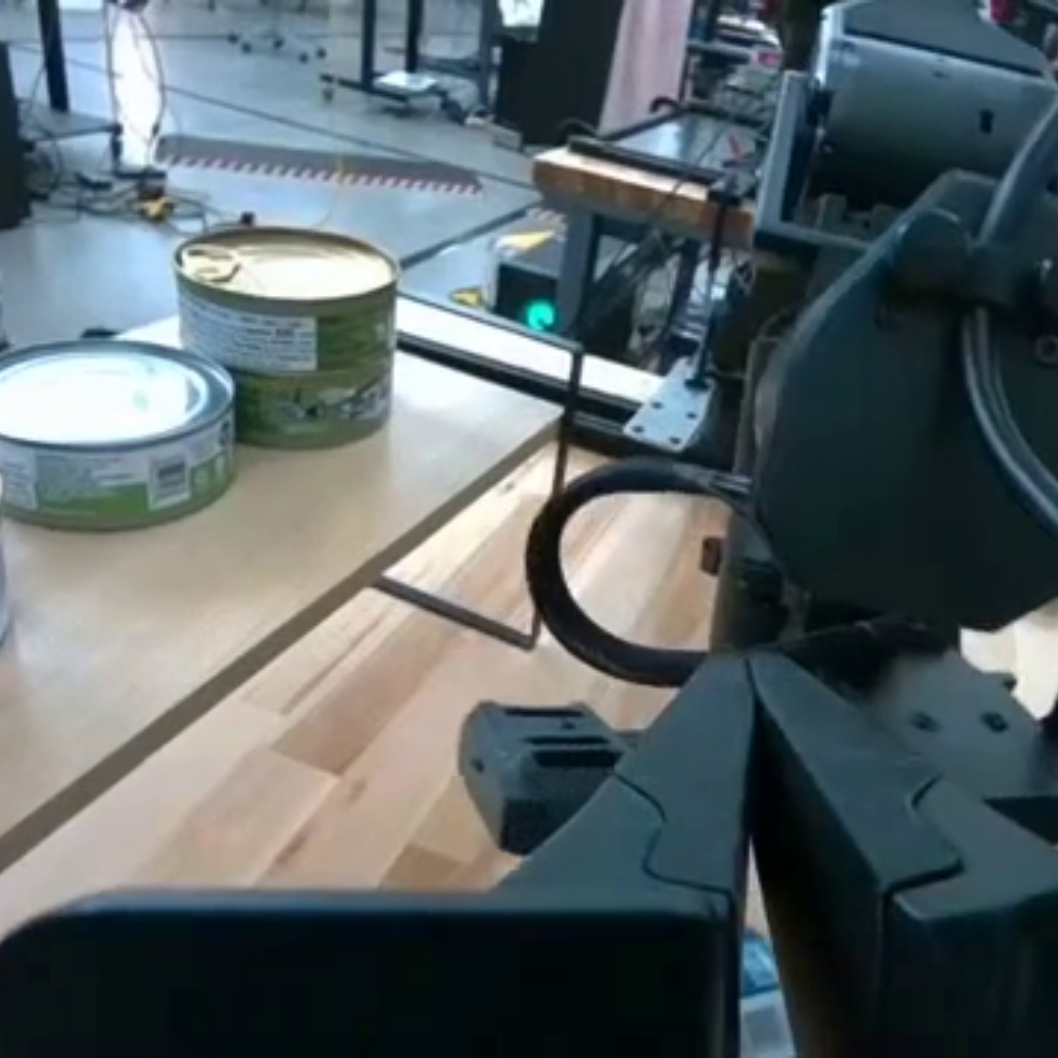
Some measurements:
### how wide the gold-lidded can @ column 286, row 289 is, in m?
0.08 meters.

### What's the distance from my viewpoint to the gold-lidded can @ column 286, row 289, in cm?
36 centimeters.

